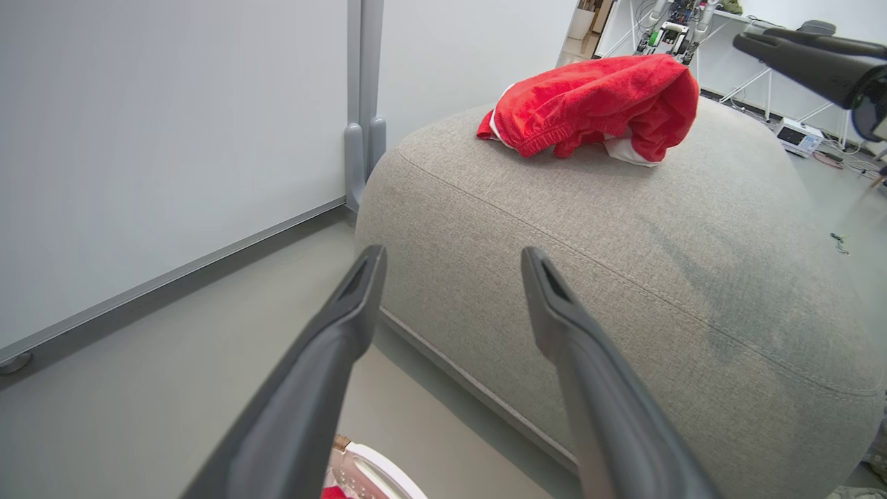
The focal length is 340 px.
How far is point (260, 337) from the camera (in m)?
0.528
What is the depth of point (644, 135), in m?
0.363
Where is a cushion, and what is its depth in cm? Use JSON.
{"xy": [688, 247], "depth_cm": 30.5}
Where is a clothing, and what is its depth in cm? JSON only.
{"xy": [592, 99], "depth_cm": 31.4}
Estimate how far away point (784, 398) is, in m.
0.248
